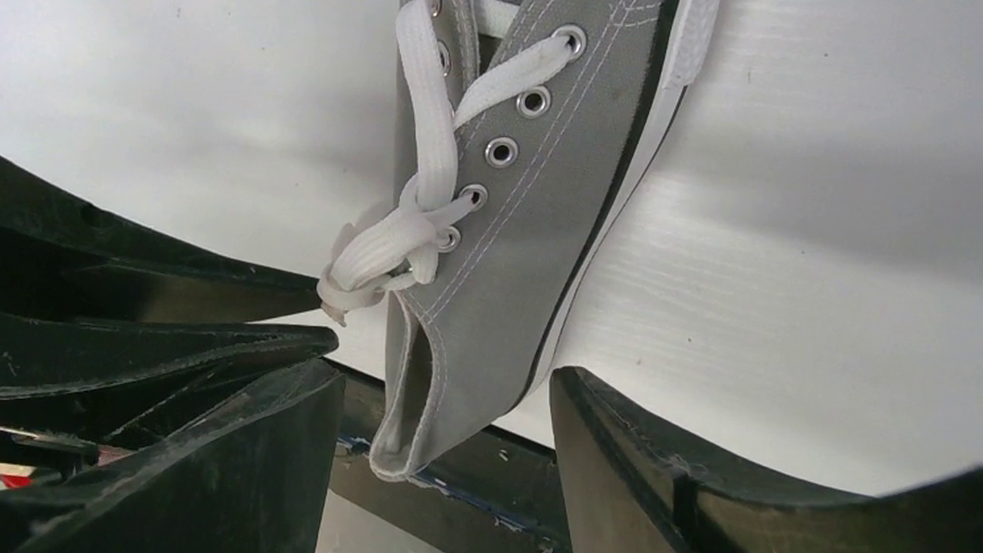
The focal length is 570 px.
> Need the left-right offset of the shoe at column 564, row 62 wrt the fingertips.
right: 30 millimeters
> I'd like the distance from the camera to the shoe at column 564, row 62.
141 millimeters
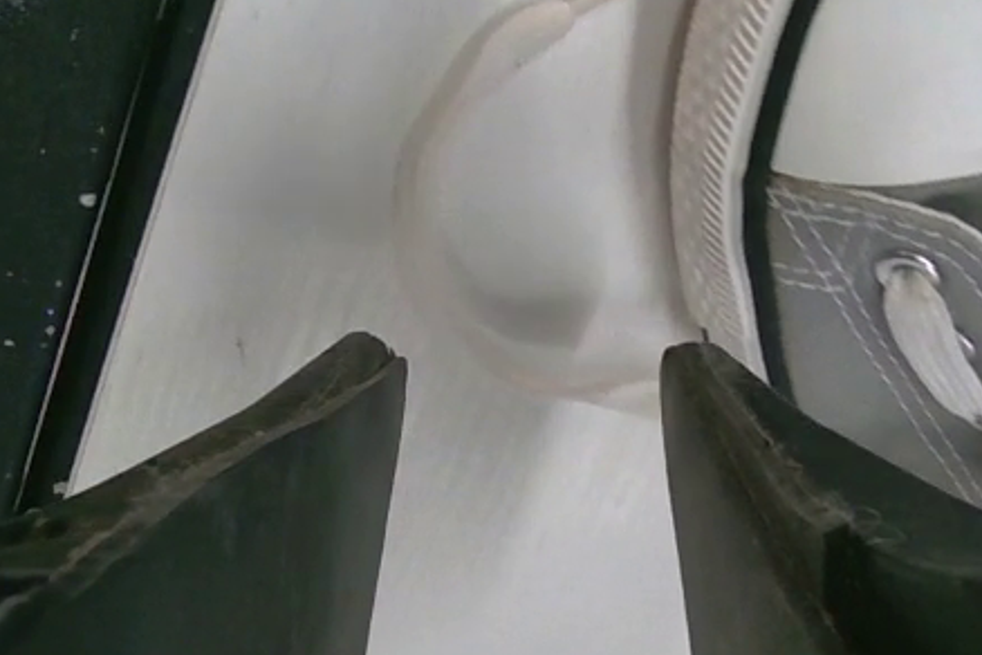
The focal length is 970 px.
> Need the left-right offset of the shoe at column 958, row 261 wrt the fingertips.
right: 72 millimeters
> I'd like the distance from the camera to the shoe at column 958, row 261.
161 millimeters
